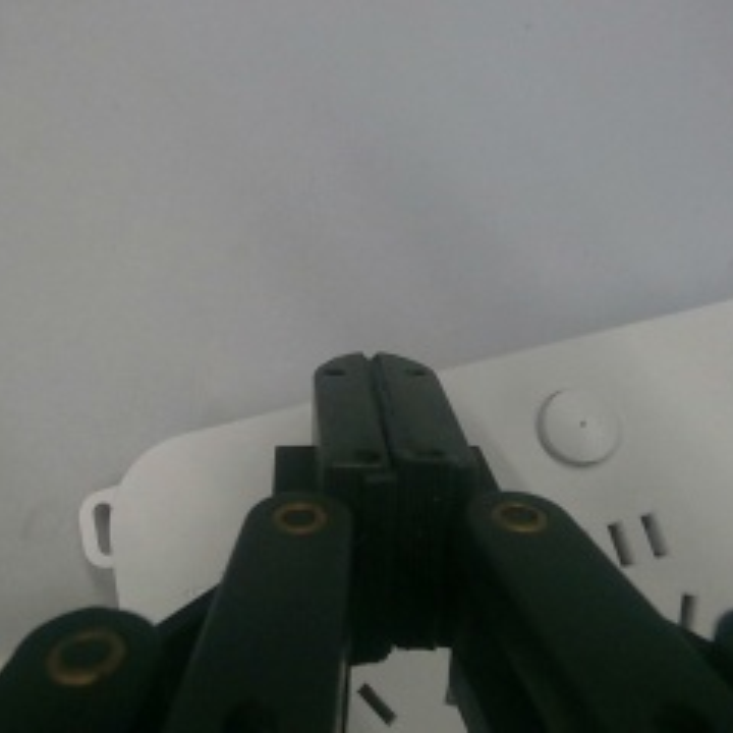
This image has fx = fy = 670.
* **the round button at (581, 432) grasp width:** 1.5 centimeters
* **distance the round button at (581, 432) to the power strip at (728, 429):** 2.8 centimeters
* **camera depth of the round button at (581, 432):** 12.3 centimeters
